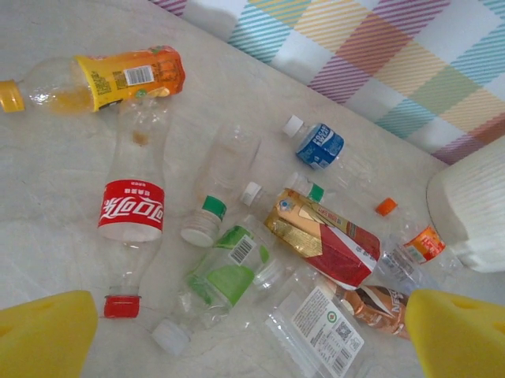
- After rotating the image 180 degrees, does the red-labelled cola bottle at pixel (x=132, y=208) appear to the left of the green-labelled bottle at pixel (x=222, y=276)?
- no
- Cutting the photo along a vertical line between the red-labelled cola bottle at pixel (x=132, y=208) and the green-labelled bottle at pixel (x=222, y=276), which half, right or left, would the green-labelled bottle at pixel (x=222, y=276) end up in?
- right
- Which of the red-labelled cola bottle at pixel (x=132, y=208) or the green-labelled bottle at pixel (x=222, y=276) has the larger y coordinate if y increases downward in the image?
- the green-labelled bottle
